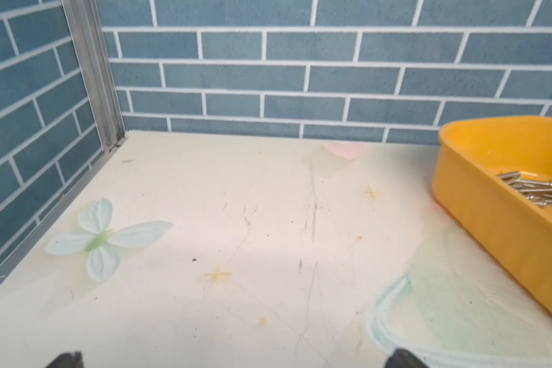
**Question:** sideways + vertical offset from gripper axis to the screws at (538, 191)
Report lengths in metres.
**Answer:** Right 0.326 m, then down 0.077 m.

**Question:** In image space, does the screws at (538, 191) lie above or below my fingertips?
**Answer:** Above.

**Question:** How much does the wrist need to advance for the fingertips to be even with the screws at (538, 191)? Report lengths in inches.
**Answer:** About 9.0 in.

